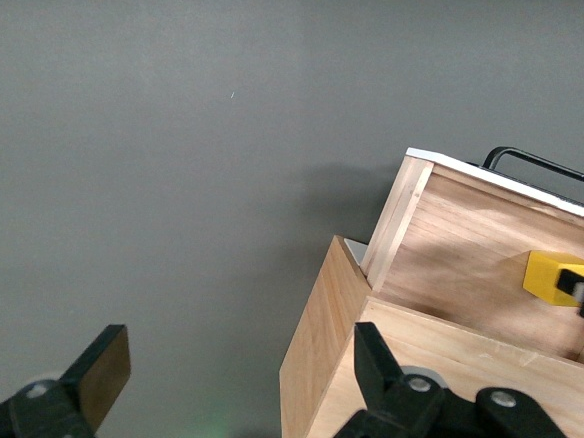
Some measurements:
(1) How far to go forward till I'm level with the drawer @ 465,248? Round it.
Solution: Around 29 cm
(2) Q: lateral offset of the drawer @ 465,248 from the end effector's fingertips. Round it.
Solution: 24 cm right
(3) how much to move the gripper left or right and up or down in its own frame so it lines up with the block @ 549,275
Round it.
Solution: 32 cm right, 4 cm down
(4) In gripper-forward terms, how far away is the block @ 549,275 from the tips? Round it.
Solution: Around 26 cm
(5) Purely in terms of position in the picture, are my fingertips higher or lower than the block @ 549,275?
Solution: Lower
